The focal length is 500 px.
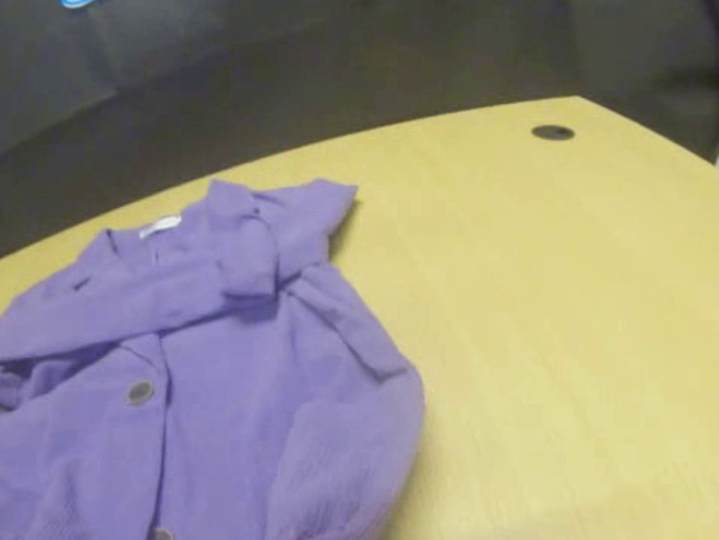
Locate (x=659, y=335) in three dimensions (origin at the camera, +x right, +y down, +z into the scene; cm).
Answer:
(19.5, 3.6, 26.8)

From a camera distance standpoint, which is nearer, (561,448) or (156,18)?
(561,448)

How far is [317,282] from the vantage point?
33.2 centimetres

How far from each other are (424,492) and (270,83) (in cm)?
57.6

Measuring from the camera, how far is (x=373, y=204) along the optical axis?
0.471m

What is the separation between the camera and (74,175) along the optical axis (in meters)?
0.624

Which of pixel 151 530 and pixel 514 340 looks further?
pixel 514 340

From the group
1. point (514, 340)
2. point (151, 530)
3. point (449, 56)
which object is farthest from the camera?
point (449, 56)

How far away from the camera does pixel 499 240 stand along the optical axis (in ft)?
1.254

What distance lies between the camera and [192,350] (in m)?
0.311

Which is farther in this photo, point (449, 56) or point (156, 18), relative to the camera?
point (449, 56)

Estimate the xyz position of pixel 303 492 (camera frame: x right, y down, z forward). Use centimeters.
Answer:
(-2.0, 10.1, 17.5)

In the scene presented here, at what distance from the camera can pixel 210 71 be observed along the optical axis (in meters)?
0.574

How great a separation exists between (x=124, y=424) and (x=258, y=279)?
0.138 m

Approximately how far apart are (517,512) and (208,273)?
274 millimetres

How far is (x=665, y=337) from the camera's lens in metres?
0.266

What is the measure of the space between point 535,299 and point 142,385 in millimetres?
271

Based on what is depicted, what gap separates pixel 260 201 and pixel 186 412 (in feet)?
0.880

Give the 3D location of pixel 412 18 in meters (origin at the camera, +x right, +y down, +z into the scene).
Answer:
(0.084, -0.382, 0.566)

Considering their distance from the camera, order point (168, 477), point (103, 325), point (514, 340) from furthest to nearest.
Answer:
1. point (103, 325)
2. point (514, 340)
3. point (168, 477)

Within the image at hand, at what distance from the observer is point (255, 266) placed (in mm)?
327

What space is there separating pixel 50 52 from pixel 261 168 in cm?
36.4

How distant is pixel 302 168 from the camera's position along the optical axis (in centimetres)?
59.1
